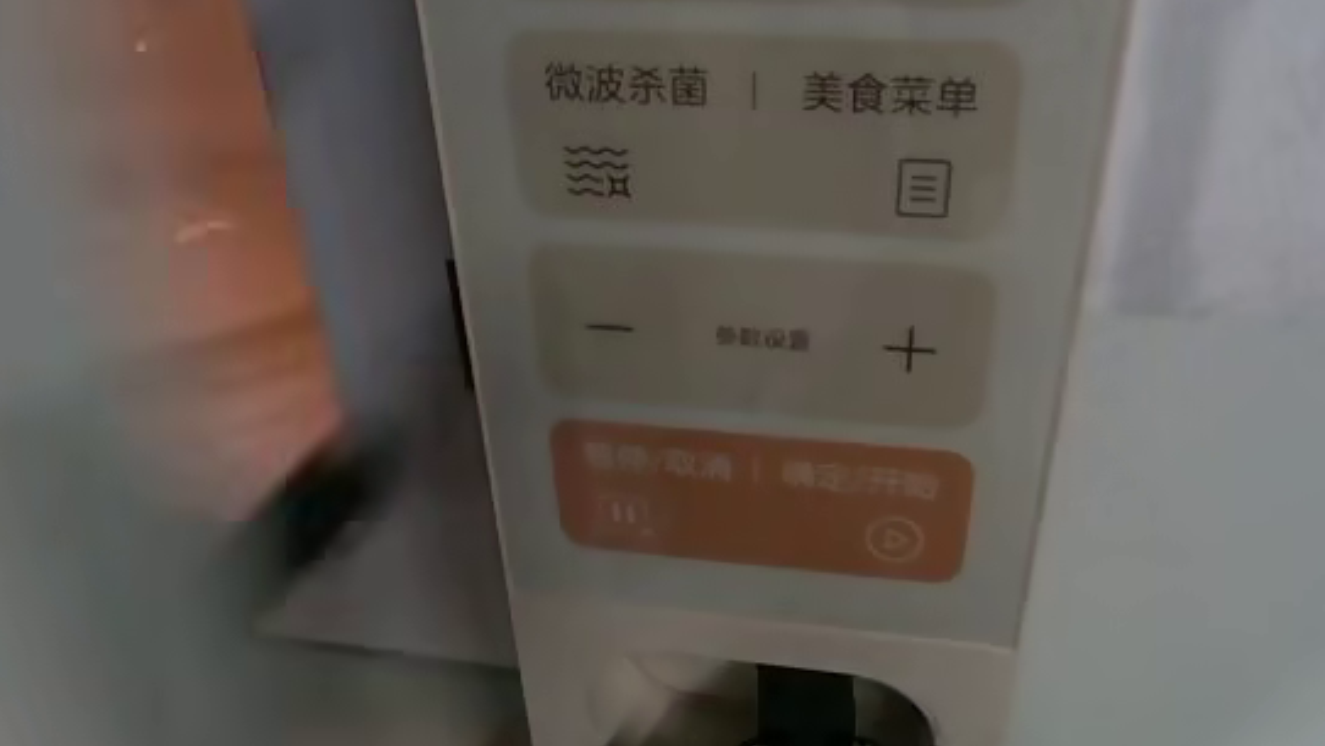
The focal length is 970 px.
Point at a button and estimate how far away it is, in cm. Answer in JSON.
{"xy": [807, 338], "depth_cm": 12.2}
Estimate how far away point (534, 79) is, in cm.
11.2
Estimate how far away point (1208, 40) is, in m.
0.393
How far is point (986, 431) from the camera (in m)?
0.125
